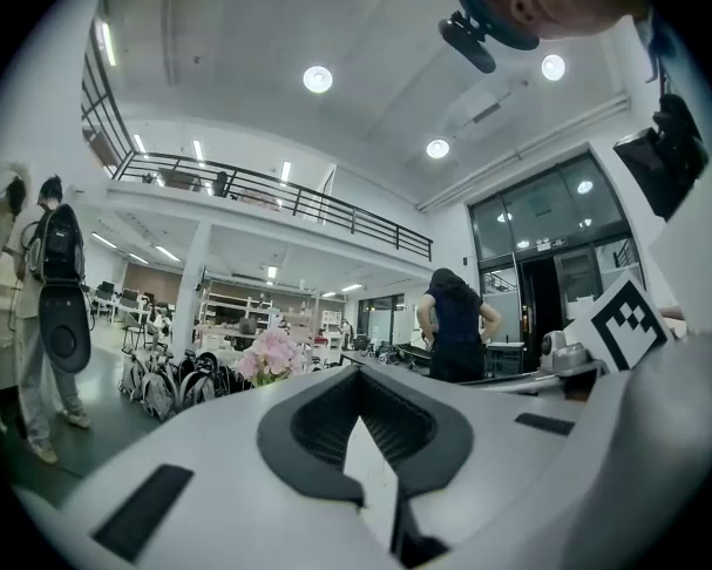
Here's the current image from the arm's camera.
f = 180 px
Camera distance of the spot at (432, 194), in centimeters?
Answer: 474.4 cm
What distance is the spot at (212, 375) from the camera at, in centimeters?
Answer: 144.6 cm
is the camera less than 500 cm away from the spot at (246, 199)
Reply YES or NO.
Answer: YES
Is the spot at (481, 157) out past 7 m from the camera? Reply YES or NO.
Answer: NO
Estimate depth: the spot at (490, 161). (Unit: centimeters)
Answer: 314.3 cm
